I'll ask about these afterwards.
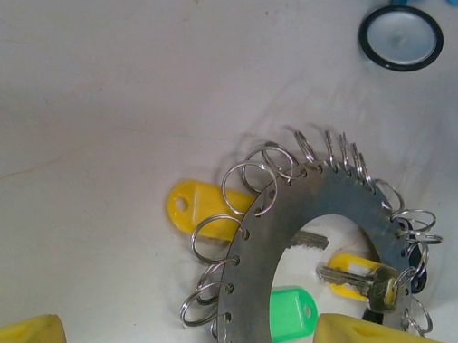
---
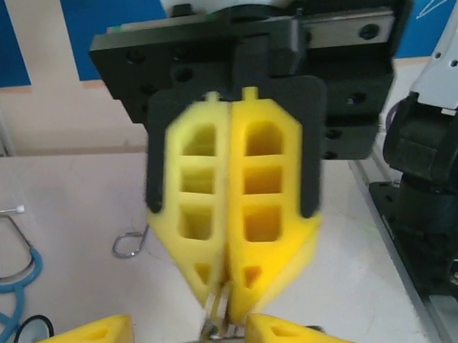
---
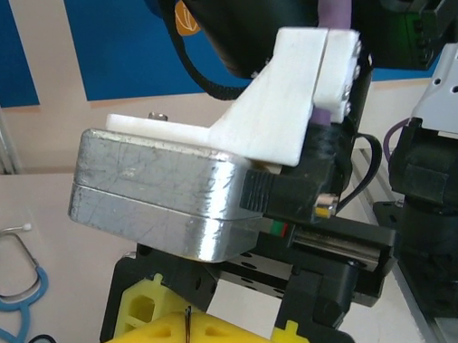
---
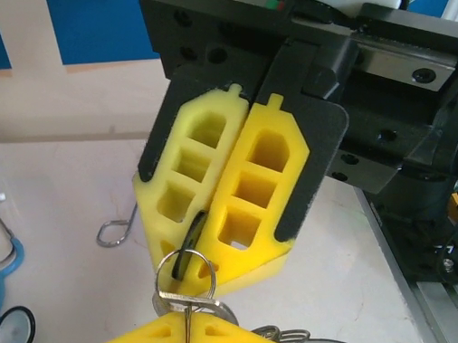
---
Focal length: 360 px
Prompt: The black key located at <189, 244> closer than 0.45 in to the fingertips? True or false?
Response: False.

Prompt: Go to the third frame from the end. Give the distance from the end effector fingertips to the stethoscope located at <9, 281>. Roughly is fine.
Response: 15 in.

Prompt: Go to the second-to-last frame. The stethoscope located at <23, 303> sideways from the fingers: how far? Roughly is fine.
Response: Left 7 in.

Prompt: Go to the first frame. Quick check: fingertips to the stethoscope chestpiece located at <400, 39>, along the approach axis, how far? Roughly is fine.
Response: 7 in.

